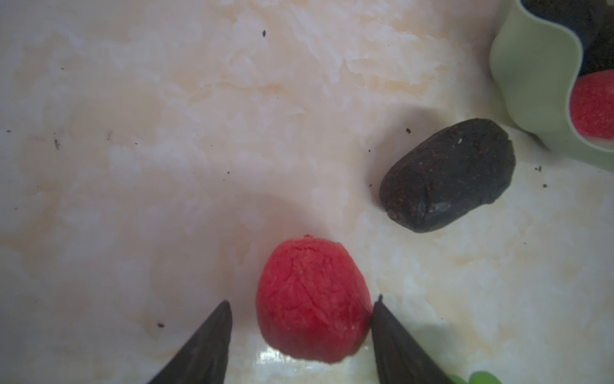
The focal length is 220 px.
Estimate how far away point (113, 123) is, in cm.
12.9
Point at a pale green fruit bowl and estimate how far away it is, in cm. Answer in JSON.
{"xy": [536, 51], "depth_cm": 13.0}
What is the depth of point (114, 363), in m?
0.115
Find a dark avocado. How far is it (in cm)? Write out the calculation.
Position in the image: (455, 172)
Edges: (429, 138), (466, 212)
Size in pixels = √((466 − 429)² + (212 − 138)²) = 83 px
Physical size ≈ 4.6 cm
Depth = focal length × physical size ÷ size in pixels = 220 × 4.6 ÷ 83 = 12.2 cm
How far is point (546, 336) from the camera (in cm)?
16.6
